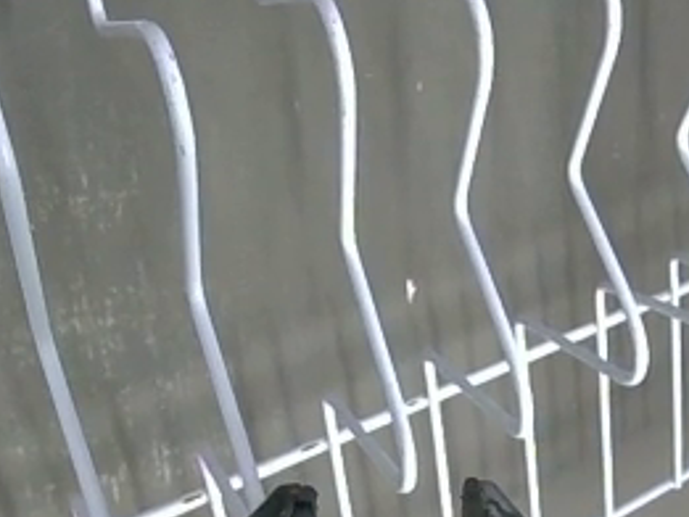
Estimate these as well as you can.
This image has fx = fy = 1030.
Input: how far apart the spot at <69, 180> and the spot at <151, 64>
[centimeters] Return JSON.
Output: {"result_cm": 3.0}
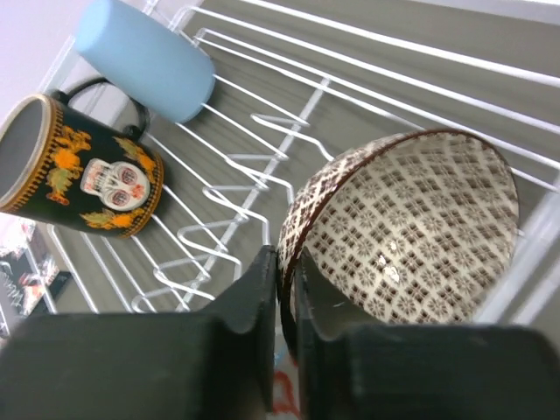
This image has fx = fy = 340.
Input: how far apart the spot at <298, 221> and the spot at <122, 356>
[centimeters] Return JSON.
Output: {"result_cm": 9.8}
